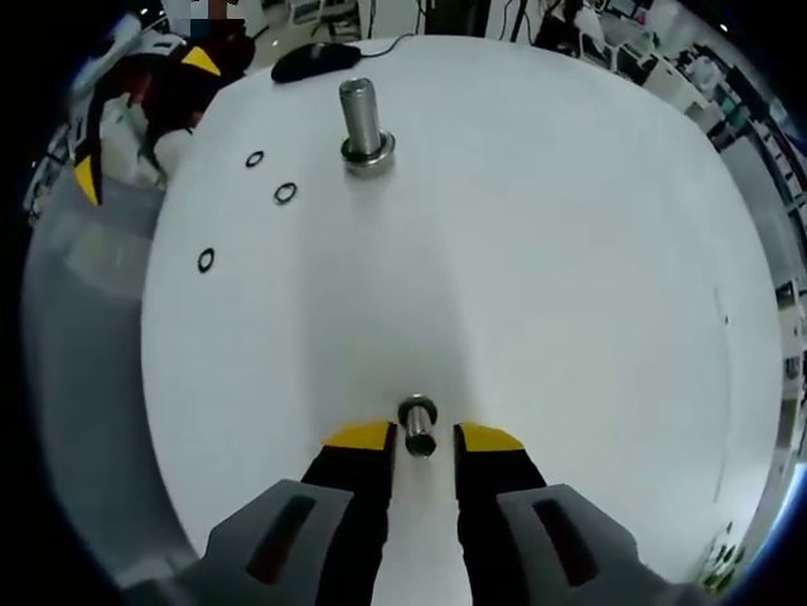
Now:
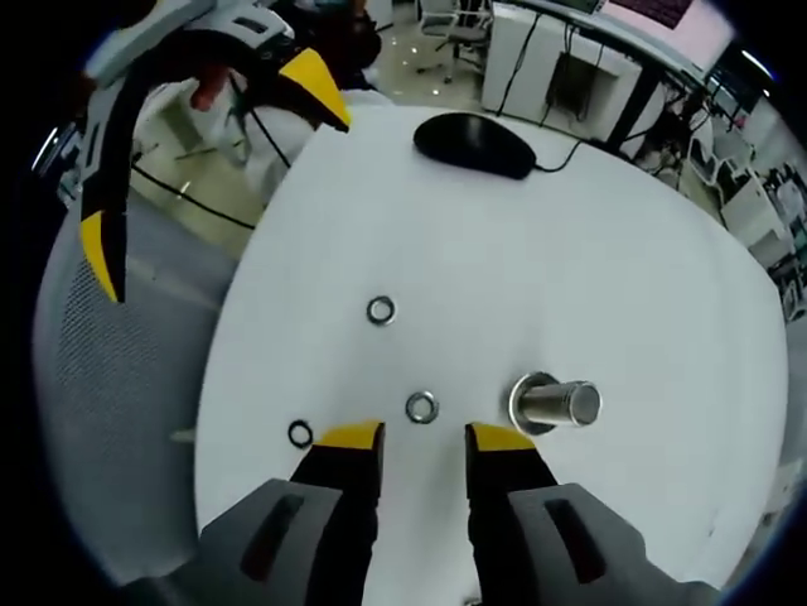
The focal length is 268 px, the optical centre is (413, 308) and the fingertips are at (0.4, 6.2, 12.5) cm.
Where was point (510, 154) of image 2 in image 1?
[341, 55]
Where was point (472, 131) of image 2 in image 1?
[314, 52]
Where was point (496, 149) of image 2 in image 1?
[333, 56]
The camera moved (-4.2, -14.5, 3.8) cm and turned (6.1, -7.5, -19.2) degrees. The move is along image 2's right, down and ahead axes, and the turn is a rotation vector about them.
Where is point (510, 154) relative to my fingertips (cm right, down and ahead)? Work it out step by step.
Same point in image 1: (341, 55)
Lens distortion: too large to triangulate
Estimated depth ~ 19.3 cm
Right of the camera ~ 8.3 cm
Down from the camera ~ -13.2 cm
Offset = (right, down, depth) - fingertips = (8.3, -13.2, 19.3) - (0.4, 6.2, 12.5) = (7.9, -19.4, 6.8) cm
Between the fingers? no
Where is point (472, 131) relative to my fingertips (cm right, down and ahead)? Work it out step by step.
Same point in image 1: (314, 52)
Lens distortion: too large to triangulate
Estimated depth ~ 19.0 cm
Right of the camera ~ 5.0 cm
Down from the camera ~ -15.1 cm
Offset = (right, down, depth) - fingertips = (5.0, -15.1, 19.0) - (0.4, 6.2, 12.5) = (4.6, -21.3, 6.5) cm
Between the fingers? no
